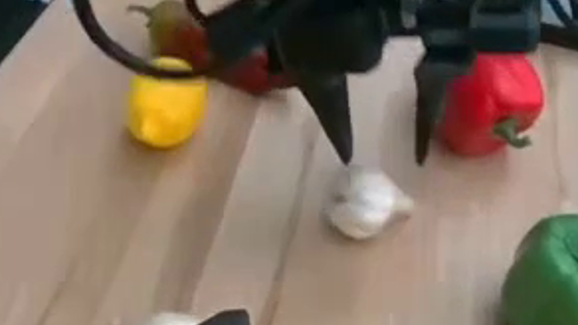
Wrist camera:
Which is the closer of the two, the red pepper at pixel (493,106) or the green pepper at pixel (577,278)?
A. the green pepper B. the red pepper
A
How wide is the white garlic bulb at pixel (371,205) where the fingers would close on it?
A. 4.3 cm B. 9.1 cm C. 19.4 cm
A
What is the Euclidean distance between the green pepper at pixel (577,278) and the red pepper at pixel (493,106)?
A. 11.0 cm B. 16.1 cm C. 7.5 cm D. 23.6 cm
B
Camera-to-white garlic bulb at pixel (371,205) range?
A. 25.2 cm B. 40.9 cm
B
